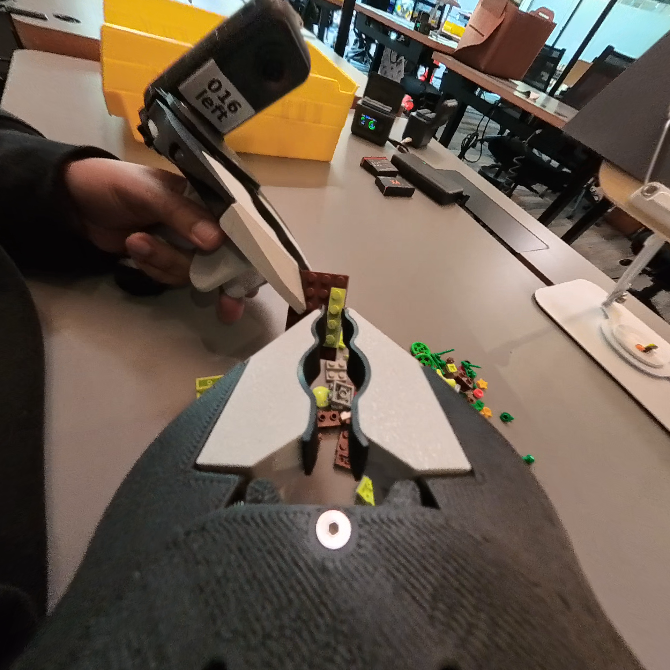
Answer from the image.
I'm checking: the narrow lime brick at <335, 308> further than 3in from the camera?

Yes.

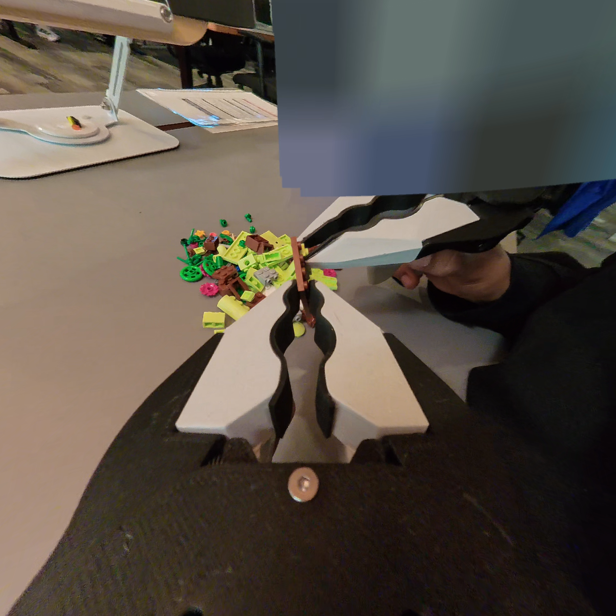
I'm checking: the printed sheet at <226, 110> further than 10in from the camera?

Yes.

